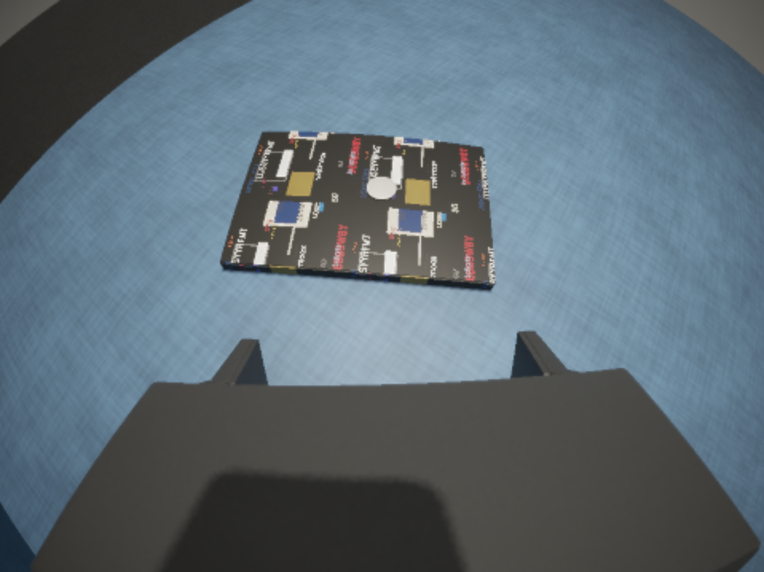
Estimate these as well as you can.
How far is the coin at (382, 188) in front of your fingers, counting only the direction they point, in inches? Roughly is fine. 8 in.
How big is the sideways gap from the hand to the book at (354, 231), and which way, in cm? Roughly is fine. Left by 2 cm.
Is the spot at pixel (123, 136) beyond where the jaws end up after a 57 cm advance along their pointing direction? No.
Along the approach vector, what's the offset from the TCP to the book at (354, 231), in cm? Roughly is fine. 18 cm.
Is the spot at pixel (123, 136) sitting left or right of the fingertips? Left.
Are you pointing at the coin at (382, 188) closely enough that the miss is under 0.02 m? No.
